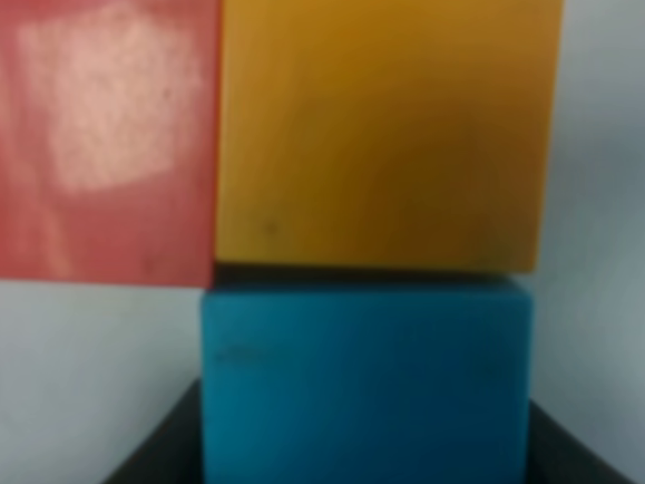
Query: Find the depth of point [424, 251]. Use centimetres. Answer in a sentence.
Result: Point [424, 251] sits 8.3 centimetres from the camera.
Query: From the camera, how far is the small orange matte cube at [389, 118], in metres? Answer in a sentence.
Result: The small orange matte cube at [389, 118] sits 0.081 metres from the camera.
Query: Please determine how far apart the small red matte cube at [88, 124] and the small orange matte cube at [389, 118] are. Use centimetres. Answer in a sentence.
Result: Between the small red matte cube at [88, 124] and the small orange matte cube at [389, 118], the distance is 3.5 centimetres.
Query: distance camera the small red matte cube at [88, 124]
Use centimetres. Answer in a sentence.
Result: The small red matte cube at [88, 124] sits 7.8 centimetres from the camera.
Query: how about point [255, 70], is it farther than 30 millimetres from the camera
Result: yes
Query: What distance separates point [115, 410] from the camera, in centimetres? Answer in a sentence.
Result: Along the camera's viewing axis, point [115, 410] is 10.5 centimetres out.
